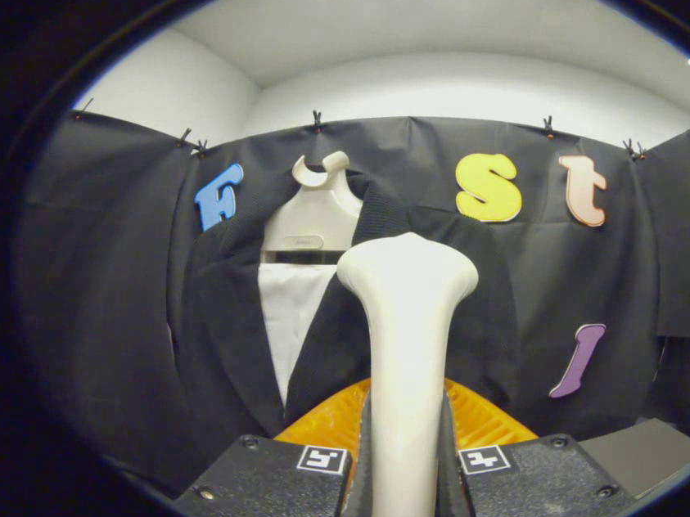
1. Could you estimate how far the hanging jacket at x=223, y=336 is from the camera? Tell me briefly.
Depth: 25.0 centimeters.
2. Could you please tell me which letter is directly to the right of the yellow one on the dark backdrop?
The peach-coloured letter "t" is to the right of the yellow letter.
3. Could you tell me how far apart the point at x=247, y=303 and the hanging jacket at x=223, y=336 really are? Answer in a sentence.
That's roughly 5.1 centimeters.
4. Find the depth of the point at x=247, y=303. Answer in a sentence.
It's about 26.8 centimeters away.
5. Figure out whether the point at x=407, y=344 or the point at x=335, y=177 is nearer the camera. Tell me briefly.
The point at x=407, y=344.
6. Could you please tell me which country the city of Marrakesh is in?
Morocco
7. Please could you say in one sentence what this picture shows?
It shows a robot gripper's view of a pale object in front of a dark garment and a black backdrop decorated with colourful letters.
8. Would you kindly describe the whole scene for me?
A dark garment with a white area at its open front is held up on a pale, hanger-like support against a black cloth backdrop with colourful letters on it. In the foreground, a smooth off-white object rises between the gripper's dark parts, which carry black-and-white markers, with orange pieces behind. Plain white walls and a ceiling show above the cloth.
